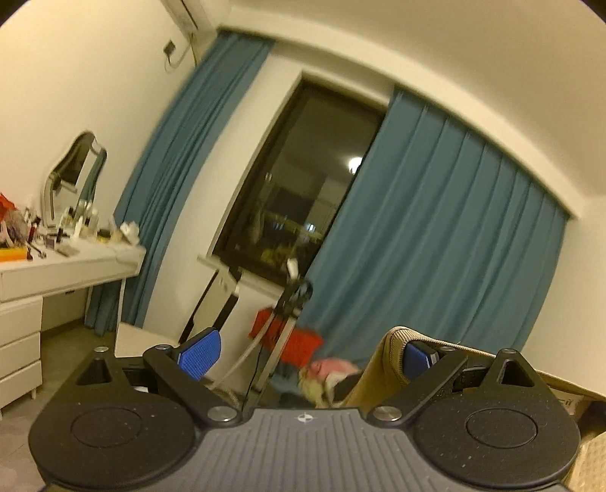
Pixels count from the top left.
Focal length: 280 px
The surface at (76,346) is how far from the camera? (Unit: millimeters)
1381 mm

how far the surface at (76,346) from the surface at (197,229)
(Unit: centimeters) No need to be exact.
122 cm

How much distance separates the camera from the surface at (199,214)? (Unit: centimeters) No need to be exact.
188 cm

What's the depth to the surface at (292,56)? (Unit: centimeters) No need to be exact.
176 cm

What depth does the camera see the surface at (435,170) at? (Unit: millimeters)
1626 mm

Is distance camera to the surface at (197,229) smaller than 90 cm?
No

